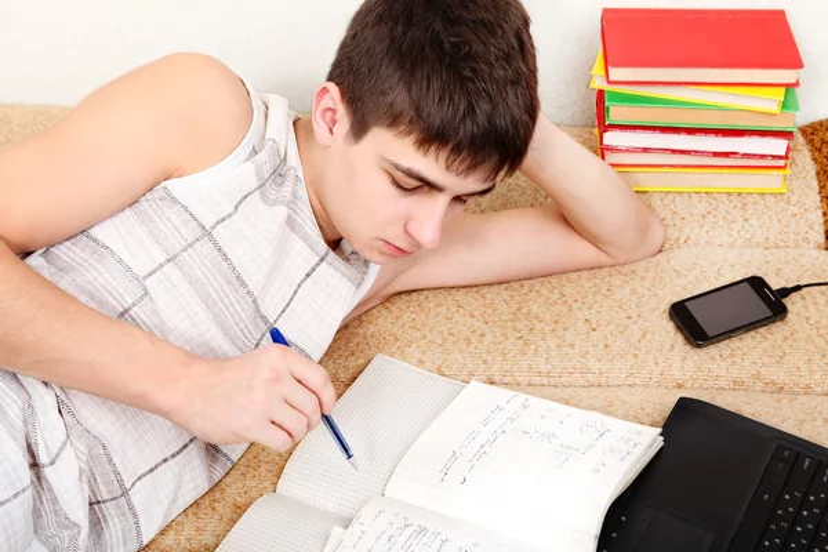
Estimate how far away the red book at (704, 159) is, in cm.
153.0
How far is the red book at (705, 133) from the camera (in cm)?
150.1
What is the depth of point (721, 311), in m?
1.336
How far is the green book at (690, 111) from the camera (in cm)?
146.6
